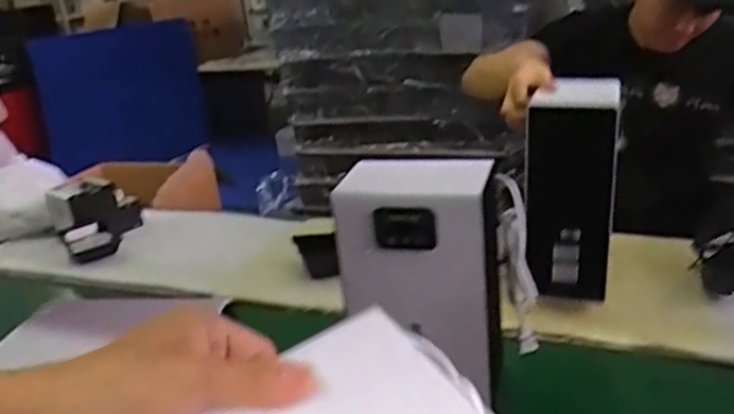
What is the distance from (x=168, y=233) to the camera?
1.793 meters

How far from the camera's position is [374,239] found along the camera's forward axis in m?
0.957

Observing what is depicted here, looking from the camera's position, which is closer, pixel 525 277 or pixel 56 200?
pixel 525 277

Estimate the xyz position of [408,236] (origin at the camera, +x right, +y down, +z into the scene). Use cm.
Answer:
(5.7, 3.9, 94.5)

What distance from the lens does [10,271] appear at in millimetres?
1797

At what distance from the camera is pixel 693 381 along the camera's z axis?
3.164 feet

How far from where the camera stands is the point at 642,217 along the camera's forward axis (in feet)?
5.249

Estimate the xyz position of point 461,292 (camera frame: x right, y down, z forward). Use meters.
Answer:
(0.130, 0.117, 0.959)

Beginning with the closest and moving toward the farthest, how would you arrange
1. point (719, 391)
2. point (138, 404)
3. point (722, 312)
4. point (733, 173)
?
point (138, 404) < point (719, 391) < point (722, 312) < point (733, 173)

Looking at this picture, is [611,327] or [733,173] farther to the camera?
[733,173]

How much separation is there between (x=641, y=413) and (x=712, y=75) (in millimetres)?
958

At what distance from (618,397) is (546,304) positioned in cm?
30.7

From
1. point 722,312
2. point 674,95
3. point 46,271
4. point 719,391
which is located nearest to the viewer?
point 719,391

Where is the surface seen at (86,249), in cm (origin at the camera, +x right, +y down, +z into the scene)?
(-69.7, 10.7, 174.0)

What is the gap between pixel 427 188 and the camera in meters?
0.997

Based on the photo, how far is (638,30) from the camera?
1452 millimetres

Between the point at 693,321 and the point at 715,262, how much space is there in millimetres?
122

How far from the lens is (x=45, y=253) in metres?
1.855

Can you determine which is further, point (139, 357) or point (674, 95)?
point (674, 95)

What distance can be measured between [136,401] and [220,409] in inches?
1.54

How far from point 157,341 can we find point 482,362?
705 mm

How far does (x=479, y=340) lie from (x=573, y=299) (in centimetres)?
32.9

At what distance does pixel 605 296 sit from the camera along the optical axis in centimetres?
121.9
